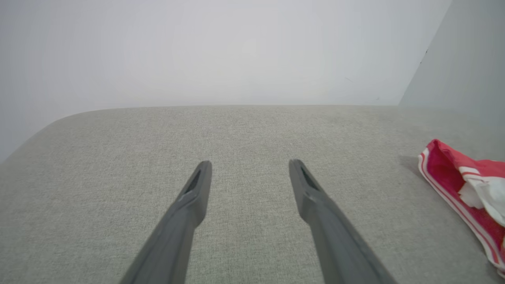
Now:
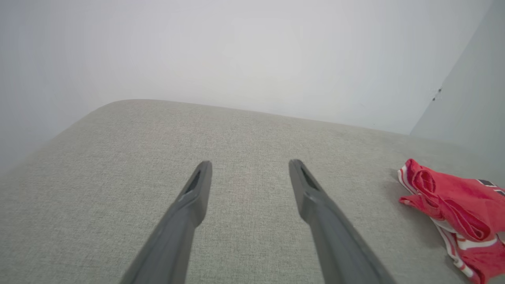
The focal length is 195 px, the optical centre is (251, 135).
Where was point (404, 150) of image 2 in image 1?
[407, 127]
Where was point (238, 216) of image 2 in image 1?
[222, 275]
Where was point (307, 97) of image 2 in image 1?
[288, 79]
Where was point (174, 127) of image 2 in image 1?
[126, 146]
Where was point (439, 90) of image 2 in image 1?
[425, 52]
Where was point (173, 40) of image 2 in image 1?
[115, 32]
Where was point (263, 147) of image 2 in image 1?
[245, 155]
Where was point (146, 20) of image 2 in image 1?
[76, 11]
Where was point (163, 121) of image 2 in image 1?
[112, 139]
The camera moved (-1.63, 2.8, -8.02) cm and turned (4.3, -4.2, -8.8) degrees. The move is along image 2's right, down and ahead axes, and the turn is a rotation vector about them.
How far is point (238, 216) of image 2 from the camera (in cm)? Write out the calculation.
In image 1: (222, 275)
Lens distortion: small
Without the rotation = (222, 275) rotated by (-4.3, 4.2, 8.8) degrees = (212, 291)
Parallax in y = 291 - 216 = 75 px
Pixels from centre = 291 - 135 = 156 px
Depth = (focal length * move down - pixels from centre * move ahead) / parallax = (195 * 2.8 - 156 * (-8.02)) / 75 = (546 - (-1251.12)) / 75 = 1797.12 / 75 = 24.0 cm
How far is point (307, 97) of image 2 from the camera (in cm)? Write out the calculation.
In image 1: (288, 79)
Lens distortion: small
Without the rotation = (288, 79) rotated by (-4.3, 4.2, 8.8) degrees = (309, 101)
Parallax in y = 101 - 97 = 4 px, too small to triangulate
Estimated depth: about 67.5 cm
